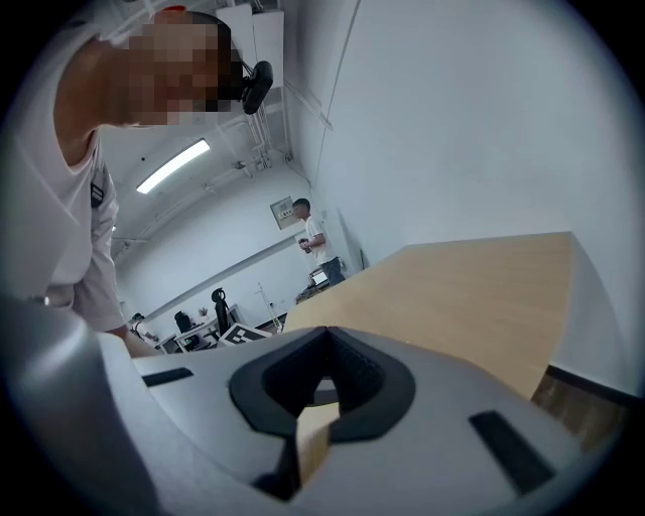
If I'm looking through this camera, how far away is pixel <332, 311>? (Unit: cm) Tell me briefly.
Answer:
The camera is separated from pixel <332, 311> by 63.5cm.
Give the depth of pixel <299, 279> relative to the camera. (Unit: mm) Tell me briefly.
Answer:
From the viewpoint of this photo, pixel <299, 279> is 3044mm away.
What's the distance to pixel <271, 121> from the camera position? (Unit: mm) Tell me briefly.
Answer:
Pixel <271, 121> appears at a camera distance of 1805mm.
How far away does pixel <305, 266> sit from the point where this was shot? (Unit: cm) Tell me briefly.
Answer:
Pixel <305, 266> sits 304.1cm from the camera.
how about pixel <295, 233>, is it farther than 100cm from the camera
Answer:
Yes.
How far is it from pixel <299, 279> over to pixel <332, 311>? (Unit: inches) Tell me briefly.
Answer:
From pixel <299, 279> to pixel <332, 311> it is 97.6in.
